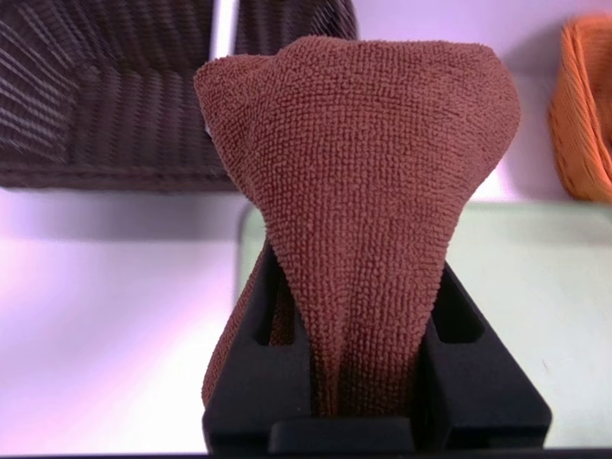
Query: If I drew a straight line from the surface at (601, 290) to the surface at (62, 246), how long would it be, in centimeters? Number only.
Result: 50.4
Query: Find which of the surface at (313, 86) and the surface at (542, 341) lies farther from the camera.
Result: surface at (542, 341)
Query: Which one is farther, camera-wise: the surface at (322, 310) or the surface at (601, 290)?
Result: surface at (601, 290)
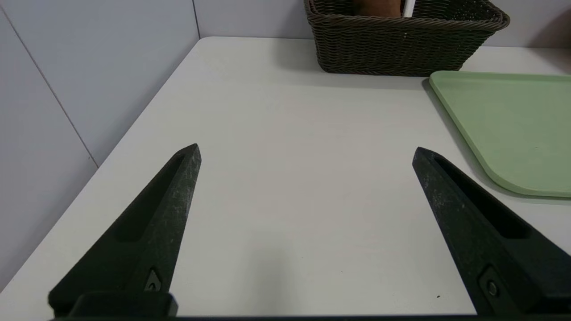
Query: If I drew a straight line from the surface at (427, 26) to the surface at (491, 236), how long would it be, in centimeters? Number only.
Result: 40.7
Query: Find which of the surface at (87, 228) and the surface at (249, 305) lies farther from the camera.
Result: surface at (87, 228)
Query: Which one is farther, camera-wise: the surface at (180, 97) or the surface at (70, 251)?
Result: surface at (180, 97)
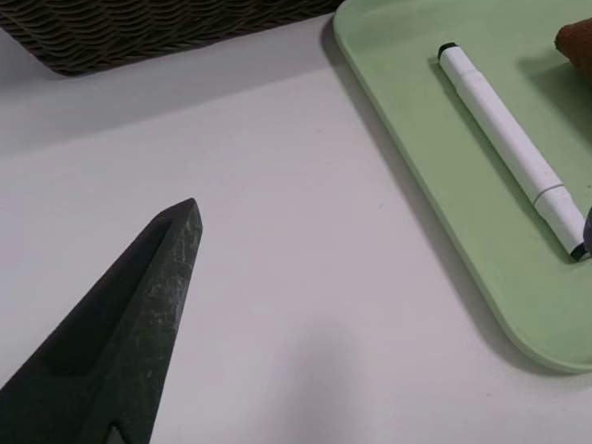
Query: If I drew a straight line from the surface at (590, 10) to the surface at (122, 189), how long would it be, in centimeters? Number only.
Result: 32.1
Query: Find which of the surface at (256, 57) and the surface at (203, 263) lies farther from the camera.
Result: surface at (256, 57)
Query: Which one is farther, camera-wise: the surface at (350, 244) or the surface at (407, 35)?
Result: surface at (407, 35)
